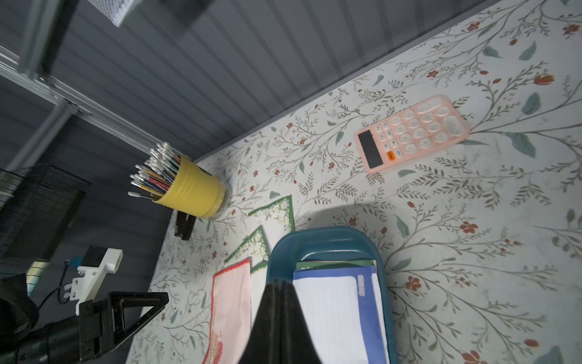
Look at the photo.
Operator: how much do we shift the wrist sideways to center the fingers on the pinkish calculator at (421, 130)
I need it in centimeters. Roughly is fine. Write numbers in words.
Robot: right: twenty-one centimetres
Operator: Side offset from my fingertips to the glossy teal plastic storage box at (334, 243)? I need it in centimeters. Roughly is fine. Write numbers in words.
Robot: right: eight centimetres
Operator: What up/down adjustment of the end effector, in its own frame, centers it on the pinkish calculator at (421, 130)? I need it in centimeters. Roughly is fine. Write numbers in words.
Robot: up: one centimetre
